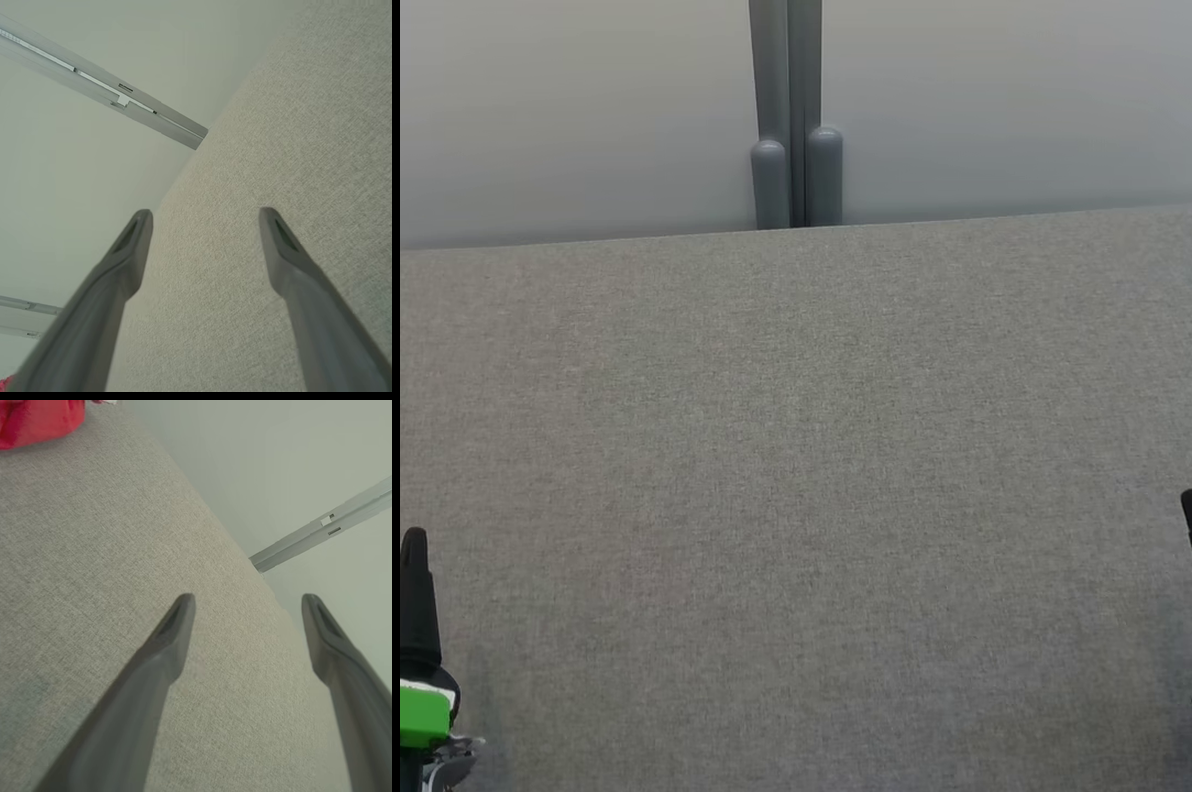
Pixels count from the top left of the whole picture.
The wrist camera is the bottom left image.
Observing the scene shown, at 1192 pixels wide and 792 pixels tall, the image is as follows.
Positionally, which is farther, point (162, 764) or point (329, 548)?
point (329, 548)

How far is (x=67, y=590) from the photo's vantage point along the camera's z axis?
0.589ft

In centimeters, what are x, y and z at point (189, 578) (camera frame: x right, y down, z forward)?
(-0.6, -1.9, 27.3)

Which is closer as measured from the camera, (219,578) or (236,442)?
(219,578)

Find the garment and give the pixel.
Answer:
(0,421)

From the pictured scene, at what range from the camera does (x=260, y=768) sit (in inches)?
9.08

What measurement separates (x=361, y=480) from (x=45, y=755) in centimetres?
72.0

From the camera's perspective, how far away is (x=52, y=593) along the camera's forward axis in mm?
172

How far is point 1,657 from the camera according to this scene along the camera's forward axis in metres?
0.144

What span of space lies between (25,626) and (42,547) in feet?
0.172

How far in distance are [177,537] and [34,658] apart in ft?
0.584

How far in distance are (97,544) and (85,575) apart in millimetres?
30

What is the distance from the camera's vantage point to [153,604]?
22.4 cm

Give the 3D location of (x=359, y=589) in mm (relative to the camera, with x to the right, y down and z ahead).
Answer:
(489, -20, 729)

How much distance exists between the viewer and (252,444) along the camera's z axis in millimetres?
597

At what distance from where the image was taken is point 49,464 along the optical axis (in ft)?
0.684

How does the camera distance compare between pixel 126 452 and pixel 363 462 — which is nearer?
pixel 126 452

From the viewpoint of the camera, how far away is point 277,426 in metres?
0.558
